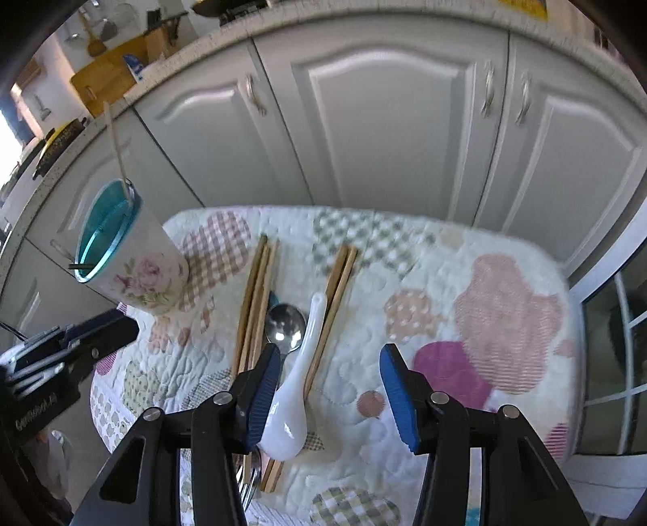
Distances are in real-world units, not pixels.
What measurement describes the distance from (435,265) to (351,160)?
1.321 feet

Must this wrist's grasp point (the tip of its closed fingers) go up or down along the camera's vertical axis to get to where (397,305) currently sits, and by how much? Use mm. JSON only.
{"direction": "up", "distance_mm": 21}

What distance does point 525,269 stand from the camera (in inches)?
7.45

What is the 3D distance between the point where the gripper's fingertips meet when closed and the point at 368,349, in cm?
7.5

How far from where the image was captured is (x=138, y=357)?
0.241 metres

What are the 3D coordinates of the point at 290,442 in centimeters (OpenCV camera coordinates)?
(-2.6, 11.3, 15.5)

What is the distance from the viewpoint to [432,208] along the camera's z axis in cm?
56.8

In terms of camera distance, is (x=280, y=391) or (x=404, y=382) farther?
(x=280, y=391)

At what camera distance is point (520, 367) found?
15.4 cm

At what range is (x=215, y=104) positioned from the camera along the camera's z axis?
419 mm

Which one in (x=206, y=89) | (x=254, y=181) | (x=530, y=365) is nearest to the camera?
(x=530, y=365)

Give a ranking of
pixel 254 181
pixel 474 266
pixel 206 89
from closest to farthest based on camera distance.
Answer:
1. pixel 474 266
2. pixel 206 89
3. pixel 254 181

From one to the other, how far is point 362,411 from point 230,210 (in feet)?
0.966

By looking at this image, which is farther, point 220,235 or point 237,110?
point 237,110

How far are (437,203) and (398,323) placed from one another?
1.547 ft

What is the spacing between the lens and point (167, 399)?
0.681 feet

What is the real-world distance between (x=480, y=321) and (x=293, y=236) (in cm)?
20.5

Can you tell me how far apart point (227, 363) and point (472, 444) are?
0.691 feet

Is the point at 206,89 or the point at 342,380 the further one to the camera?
the point at 206,89

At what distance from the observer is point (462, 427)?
5.9 cm

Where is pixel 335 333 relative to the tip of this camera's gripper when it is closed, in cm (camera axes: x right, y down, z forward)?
(0.7, 0.3, 7.9)

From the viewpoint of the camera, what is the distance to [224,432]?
6.3 centimetres

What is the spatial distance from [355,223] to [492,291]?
6.07 inches

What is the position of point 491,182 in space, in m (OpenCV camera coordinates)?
(0.364, -0.231, 0.427)

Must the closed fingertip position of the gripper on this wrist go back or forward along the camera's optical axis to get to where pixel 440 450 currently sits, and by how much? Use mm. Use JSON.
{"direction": "back", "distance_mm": 77}

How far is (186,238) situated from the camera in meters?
0.317

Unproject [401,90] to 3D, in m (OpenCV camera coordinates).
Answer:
(0.132, -0.347, 0.323)
